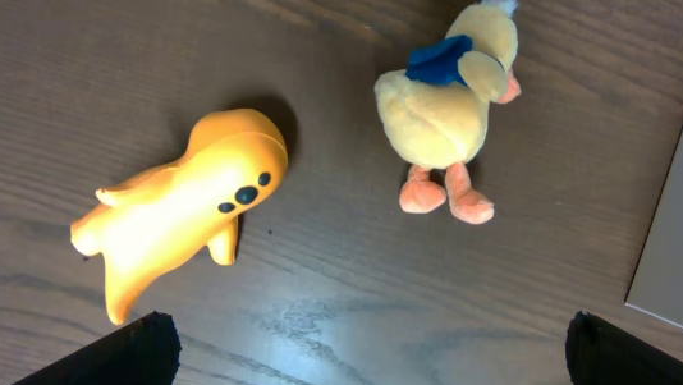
Operator: How far does the surface at column 273, row 377 lie from the point of view of this shot? A rough figure will do. Say it as you would aloud.
Robot: thirty-one centimetres
Operator: What's the range from the camera to the surface at column 128, row 219? A rough figure will do. Say it as you would aloud.
Robot: twenty-five centimetres
Operator: Given 50 centimetres, is the surface at column 491, row 270 nearer the camera than that?
Robot: yes
Operator: Tell me if the surface at column 596, row 35 is beyond 41 centimetres from the camera.
Robot: no
Operator: quick q: the surface at column 380, row 99 farther from cam than the surface at column 370, row 307?
Robot: no
Operator: is the surface at column 23, row 195 closer than 60 centimetres to the camera
Robot: yes
Operator: how far is the surface at column 370, row 307 from the surface at column 491, row 270 in real life
A rough figure will do. Say it as you would aloud.
Robot: nine centimetres
